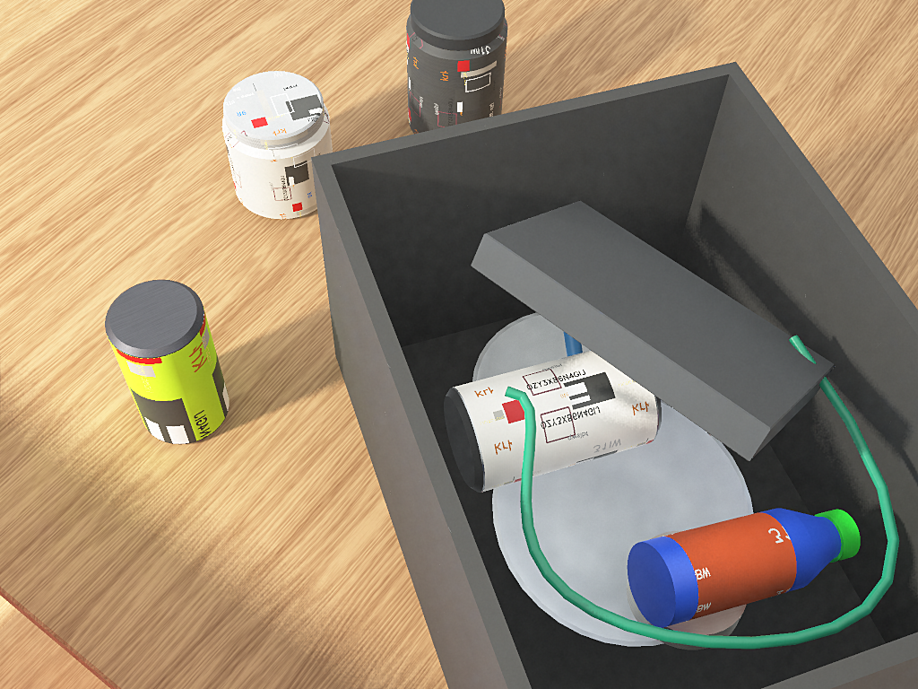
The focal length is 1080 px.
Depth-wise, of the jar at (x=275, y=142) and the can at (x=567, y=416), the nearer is the can.
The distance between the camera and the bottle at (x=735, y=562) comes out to 60.2 centimeters.
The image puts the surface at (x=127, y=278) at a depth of 89.9 centimeters.
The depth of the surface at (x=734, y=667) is 71.8 centimeters.
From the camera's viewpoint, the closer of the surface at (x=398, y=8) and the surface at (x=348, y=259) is the surface at (x=348, y=259).
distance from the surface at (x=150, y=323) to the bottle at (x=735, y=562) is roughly 40.4 centimeters
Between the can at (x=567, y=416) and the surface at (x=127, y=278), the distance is 43.9 centimeters.
